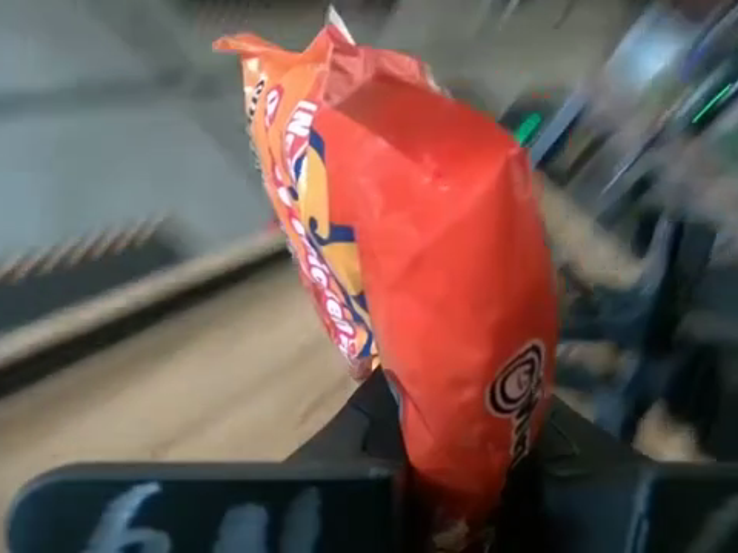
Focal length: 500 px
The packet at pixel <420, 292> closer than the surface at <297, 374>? Yes
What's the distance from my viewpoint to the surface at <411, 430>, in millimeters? Approximately 62mm.
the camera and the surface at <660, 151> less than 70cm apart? No
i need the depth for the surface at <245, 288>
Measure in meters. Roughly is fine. I'd estimate 0.50m.
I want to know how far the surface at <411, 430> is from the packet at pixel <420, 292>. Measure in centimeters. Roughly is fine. Straight line: 2cm.
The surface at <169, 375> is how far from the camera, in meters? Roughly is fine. Roughly 0.41m.
